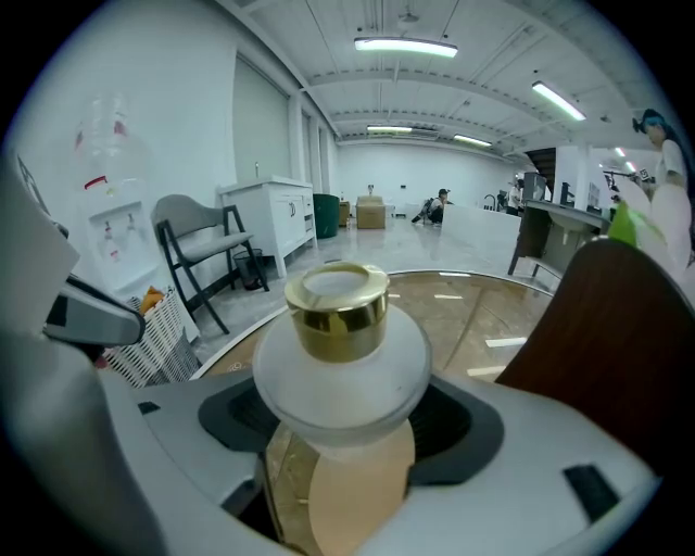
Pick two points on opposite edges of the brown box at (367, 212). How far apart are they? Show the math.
Physical size ≈ 56.3 cm
Edge pixels: (356, 212), (384, 212)
Size in the image = 384 - 356 = 28 px
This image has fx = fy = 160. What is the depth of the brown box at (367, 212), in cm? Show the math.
Depth = focal length · physical size / size in the image = 160 · 56.3 / 28 = 321.7 cm
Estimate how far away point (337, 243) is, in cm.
223.4
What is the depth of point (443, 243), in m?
2.20
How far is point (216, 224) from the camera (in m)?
0.93
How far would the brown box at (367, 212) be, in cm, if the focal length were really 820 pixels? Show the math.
Depth = focal length · physical size / size in the image = 820 · 56.3 / 28 = 1648.8 cm
